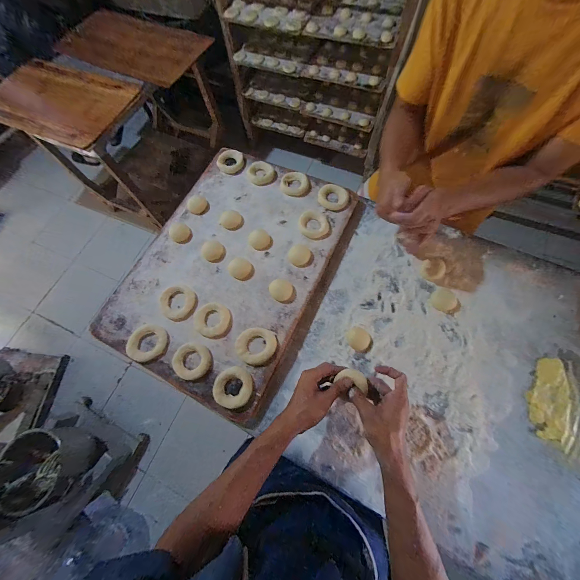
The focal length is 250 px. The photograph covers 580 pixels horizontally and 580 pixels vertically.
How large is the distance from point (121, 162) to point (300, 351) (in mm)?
1564

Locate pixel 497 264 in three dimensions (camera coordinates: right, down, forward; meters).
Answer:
(0.475, -0.057, 0.580)

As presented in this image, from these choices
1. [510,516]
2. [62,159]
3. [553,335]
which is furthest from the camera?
[62,159]

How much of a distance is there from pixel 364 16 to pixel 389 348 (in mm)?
1518

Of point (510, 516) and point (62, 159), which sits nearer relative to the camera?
point (510, 516)

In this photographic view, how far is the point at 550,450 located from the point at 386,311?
36.4 cm

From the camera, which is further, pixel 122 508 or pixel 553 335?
pixel 122 508

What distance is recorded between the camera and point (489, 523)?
0.430 m

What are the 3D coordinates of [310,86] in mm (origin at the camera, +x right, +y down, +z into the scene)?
(119, -1206, 1512)

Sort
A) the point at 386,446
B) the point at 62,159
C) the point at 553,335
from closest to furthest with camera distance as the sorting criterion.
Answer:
1. the point at 386,446
2. the point at 553,335
3. the point at 62,159

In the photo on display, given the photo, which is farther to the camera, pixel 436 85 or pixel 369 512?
pixel 436 85

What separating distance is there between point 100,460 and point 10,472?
1.055ft

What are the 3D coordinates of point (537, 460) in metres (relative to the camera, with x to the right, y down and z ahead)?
(0.440, 0.303, 0.450)

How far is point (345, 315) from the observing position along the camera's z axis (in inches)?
22.61

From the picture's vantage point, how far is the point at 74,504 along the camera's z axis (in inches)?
47.03

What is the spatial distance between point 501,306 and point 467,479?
0.353 metres

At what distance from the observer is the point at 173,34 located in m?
1.394

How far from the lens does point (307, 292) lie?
22.46 inches

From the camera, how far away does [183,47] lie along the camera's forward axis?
1429mm

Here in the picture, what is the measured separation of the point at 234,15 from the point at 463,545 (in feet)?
7.213

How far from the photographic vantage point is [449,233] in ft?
2.040

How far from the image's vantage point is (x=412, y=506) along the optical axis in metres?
0.328

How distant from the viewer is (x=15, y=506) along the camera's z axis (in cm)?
109.6
